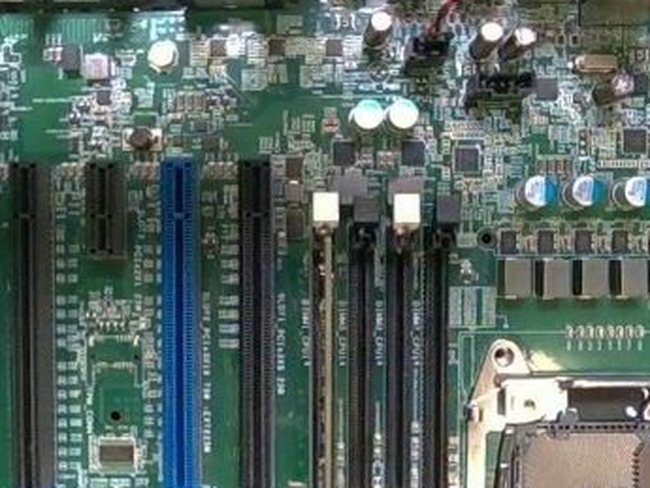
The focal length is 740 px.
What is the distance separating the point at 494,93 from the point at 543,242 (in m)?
0.04

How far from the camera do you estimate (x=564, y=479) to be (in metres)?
0.21

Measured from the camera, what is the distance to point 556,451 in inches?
8.11

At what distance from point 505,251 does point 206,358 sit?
0.09 metres

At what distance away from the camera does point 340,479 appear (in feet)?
0.67

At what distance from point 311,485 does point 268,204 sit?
0.258ft

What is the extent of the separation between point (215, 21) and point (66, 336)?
3.81 inches

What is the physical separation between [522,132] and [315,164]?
58 mm

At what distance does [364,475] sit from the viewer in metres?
0.20

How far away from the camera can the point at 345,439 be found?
0.667ft

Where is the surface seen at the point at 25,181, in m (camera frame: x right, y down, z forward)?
(-0.080, -0.017, 0.194)

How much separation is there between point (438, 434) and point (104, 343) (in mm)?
96

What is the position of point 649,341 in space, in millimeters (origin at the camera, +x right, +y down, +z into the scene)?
(90, 27, 209)

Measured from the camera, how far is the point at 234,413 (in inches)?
8.02

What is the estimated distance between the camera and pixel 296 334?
0.672 ft

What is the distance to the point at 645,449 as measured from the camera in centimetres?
20.7

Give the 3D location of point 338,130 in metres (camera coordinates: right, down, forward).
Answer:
(0.003, -0.031, 0.208)

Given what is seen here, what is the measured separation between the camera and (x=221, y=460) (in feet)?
0.67
